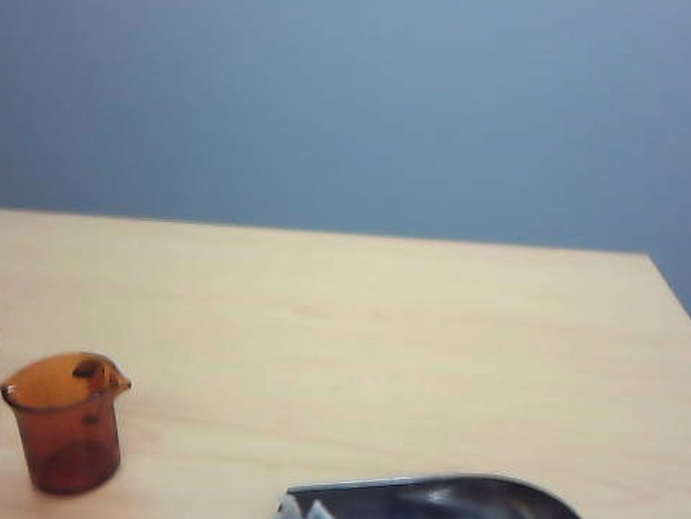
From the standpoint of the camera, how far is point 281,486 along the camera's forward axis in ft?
1.26

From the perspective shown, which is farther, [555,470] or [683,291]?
[683,291]

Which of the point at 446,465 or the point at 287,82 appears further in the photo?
the point at 287,82

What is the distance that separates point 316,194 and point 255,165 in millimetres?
178

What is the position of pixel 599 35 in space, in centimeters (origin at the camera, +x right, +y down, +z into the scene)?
(62.3, -54.9, 159.4)

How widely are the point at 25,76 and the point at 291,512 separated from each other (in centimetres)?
175.6

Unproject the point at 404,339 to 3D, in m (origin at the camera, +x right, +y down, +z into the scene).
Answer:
(0.050, 0.066, 0.541)

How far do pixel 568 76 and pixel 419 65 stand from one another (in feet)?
1.24

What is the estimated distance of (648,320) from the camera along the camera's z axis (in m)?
0.58

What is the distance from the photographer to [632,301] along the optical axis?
612 millimetres

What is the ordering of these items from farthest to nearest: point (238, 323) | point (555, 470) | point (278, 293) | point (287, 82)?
1. point (287, 82)
2. point (278, 293)
3. point (238, 323)
4. point (555, 470)

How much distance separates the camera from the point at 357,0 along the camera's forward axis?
1592 mm

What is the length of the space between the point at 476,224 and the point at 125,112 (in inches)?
39.08

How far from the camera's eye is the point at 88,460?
37.4cm

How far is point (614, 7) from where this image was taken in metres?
1.57

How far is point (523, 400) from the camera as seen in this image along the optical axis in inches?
18.27

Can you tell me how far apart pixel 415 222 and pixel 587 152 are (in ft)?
1.61

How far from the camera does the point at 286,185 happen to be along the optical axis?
1.78 meters

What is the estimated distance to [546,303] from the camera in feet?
1.99

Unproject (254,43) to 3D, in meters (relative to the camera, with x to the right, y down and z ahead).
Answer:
(-0.227, -0.539, 1.648)

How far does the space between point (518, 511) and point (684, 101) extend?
163.6cm

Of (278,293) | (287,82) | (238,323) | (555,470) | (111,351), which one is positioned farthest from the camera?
(287,82)

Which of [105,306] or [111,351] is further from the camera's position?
[105,306]
